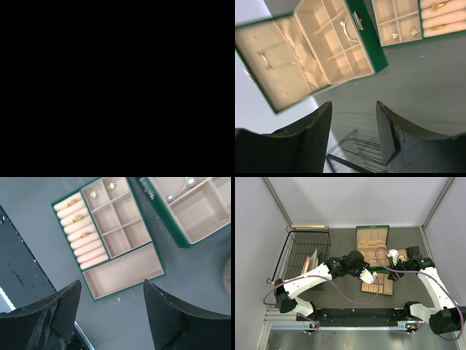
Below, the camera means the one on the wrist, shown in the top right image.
Query: Please tell me the depth of the studs near 394,35 as seen from the camera.
Result: About 296 millimeters
Query: Where along the depth axis is the open green box near 377,63, counting from the camera?
Result: About 315 millimeters
Query: Tell me the distance from the camera to the spot at pixel 302,96.
Result: About 401 millimeters
Query: I'm trying to tell which is farther from the camera, the spot at pixel 402,158 or the spot at pixel 371,115.
Result: The spot at pixel 371,115
Query: Does the spot at pixel 438,77 appear closer to the camera than the spot at pixel 296,64 in this picture?
Result: Yes
Query: What depth does the camera see the spot at pixel 248,118 at?
Result: About 515 millimeters
